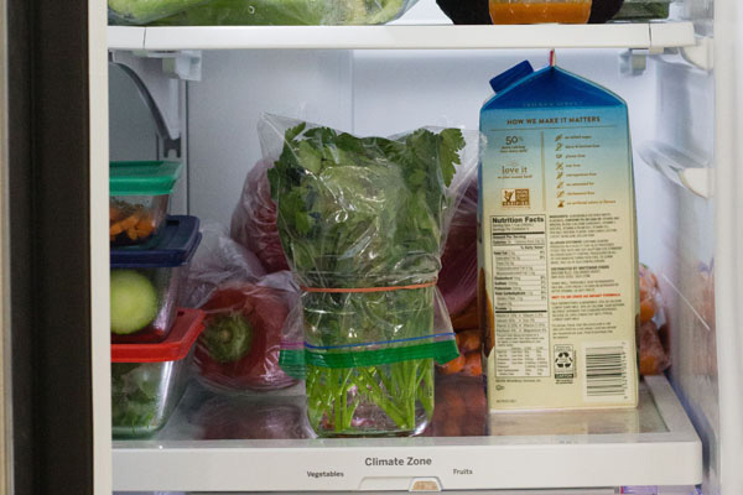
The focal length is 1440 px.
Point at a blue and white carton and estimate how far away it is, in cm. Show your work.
Position in the image: (557, 245)
Edge pixels: (550, 67), (562, 408)
Size in the image = sqrt((562 - 550)^2 + (408 - 67)^2) = 341 px
Physical size ≈ 23.9 cm
Depth = focal length * physical size / size in the image = 1440 * 23.9 / 341 = 100.9 cm
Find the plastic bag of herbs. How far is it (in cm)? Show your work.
Position in the image: (368, 267)
Edge pixels: (363, 139), (373, 433)
Size in the image = sqrt((373 - 363)^2 + (433 - 139)^2) = 294 px
Physical size ≈ 19.6 cm
Depth = focal length * physical size / size in the image = 1440 * 19.6 / 294 = 96.0 cm
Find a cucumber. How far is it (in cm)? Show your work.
Position in the image: (131, 301)
Edge pixels: (131, 270), (133, 332)
Size in the image = sqrt((133 - 131)^2 + (332 - 270)^2) = 62 px
Physical size ≈ 4.2 cm
Depth = focal length * physical size / size in the image = 1440 * 4.2 / 62 = 97.5 cm
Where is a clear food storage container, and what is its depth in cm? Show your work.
Position in the image: (151, 378)
Edge pixels: (115, 437), (195, 309)
Size in the image = sqrt((195 - 115)^2 + (437 - 309)^2) = 151 px
Physical size ≈ 10.2 cm
Depth = focal length * physical size / size in the image = 1440 * 10.2 / 151 = 97.3 cm
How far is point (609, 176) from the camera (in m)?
1.003
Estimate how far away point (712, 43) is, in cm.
91.4
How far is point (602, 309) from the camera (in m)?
1.009
